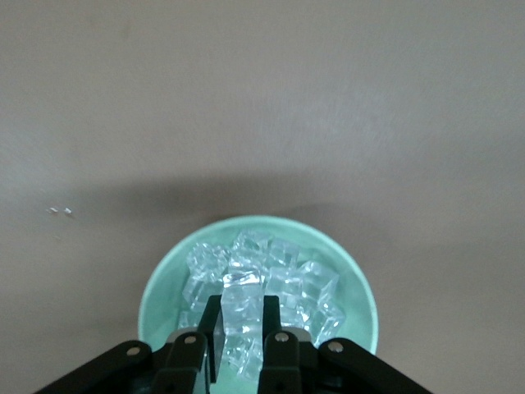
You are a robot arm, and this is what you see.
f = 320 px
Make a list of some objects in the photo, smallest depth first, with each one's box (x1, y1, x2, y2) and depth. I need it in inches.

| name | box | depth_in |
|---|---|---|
| clear ice cube | [221, 271, 263, 335] | 6.5 |
| mint green bowl | [138, 216, 378, 394] | 7.5 |
| clear ice cube | [222, 335, 254, 373] | 7.6 |
| clear ice cube | [238, 340, 262, 382] | 7.7 |
| clear ice cube | [186, 243, 231, 282] | 7.8 |
| clear ice cube | [182, 275, 223, 312] | 7.9 |
| clear ice cube | [228, 250, 266, 273] | 7.9 |
| clear ice cube | [233, 229, 272, 252] | 7.9 |
| clear ice cube | [265, 267, 301, 308] | 7.9 |
| clear ice cube | [304, 303, 345, 347] | 7.9 |
| clear ice cube | [299, 261, 339, 305] | 8.0 |
| clear ice cube | [265, 238, 300, 268] | 8.0 |
| clear ice cube | [178, 310, 202, 328] | 8.0 |

